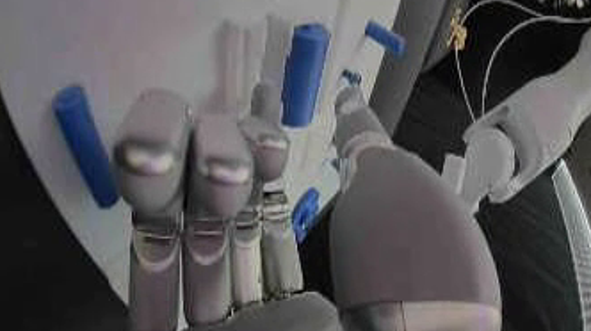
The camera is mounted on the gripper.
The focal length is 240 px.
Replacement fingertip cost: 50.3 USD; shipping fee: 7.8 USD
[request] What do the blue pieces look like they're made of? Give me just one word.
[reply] Plastic
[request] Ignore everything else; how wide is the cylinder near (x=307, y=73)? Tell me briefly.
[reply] 2.4cm or so.
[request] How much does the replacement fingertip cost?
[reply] The replacement fingertip costs 50.3 USD.
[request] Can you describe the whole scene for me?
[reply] A grey robotic hand with rounded fingers and a large thumb reaches over a white surface. Several blue objects, some of them cylindrical, are scattered on and around the surface. Beyond it are a dark background, some pale cables and part of a light grey mechanical arm.
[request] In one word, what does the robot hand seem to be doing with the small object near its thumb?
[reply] Grasping
